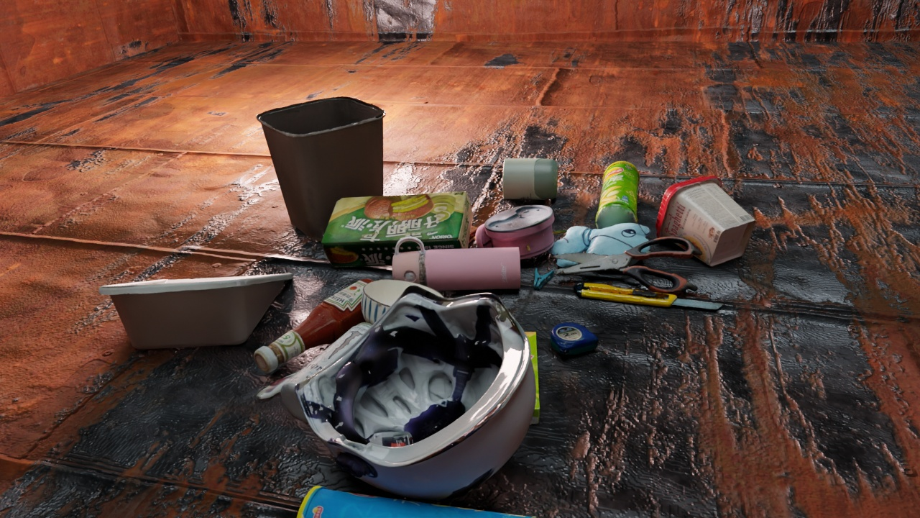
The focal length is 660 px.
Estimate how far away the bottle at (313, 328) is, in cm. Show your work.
Edge pixels: (255, 361), (372, 279)
True span parallel to the image plane ≈ 19.8 cm
Span in pixels = √((372 - 255)² + (361 - 279)²) = 143 px
Distance from the camera = focal length · true span / span in pixels = 660 · 19.8 / 143 = 91.4 cm
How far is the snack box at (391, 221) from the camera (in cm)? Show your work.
Edge pixels: (324, 232), (471, 225)
True span parallel to the image plane ≈ 25.0 cm
Span in pixels = √((471 - 324)² + (232 - 225)²) = 147 px
Distance from the camera = focal length · true span / span in pixels = 660 · 25.0 / 147 = 112.2 cm
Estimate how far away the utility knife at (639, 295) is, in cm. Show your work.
Edge pixels: (574, 288), (720, 307)
True span parallel to the image plane ≈ 22.0 cm
Span in pixels = √((720 - 574)² + (307 - 288)²) = 147 px
Distance from the camera = focal length · true span / span in pixels = 660 · 22.0 / 147 = 98.8 cm
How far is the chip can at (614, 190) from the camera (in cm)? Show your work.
Edge pixels: (618, 161), (615, 224)
True span parallel to the image plane ≈ 11.8 cm
Span in pixels = √((618 - 615)² + (224 - 161)²) = 63 px
Distance from the camera = focal length · true span / span in pixels = 660 · 11.8 / 63 = 123.6 cm
